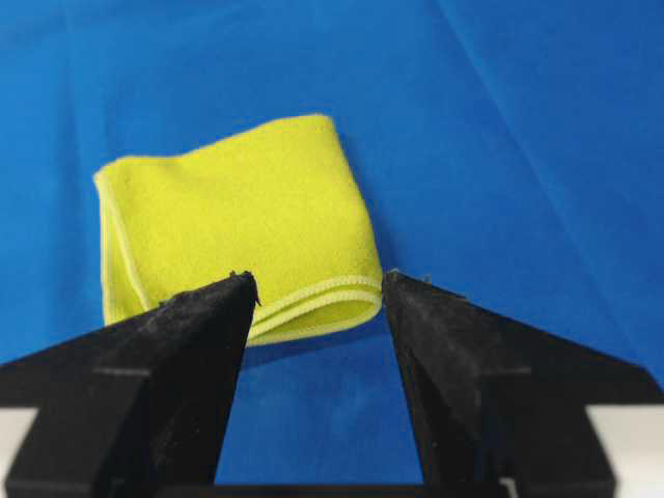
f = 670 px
Guess how far the surface at (381, 264) is from the lens.
Answer: 0.38 m
Say the depth of the surface at (250, 27).
Answer: 0.52 m
Tell me how far into the scene the surface at (94, 216) sits, measured from the camera.
Answer: 0.42 m
So how far away from us is the surface at (398, 23) in this picture?
Answer: 0.51 m
depth of the surface at (128, 95)
Answer: 0.48 m
The surface at (381, 264) and the surface at (94, 216): distance?
Answer: 0.18 m
If I'm looking through this camera, how far away is the surface at (548, 444)?
Answer: 0.08 m
How far away from the viewer does the surface at (204, 67) sit?
Answer: 0.50 m
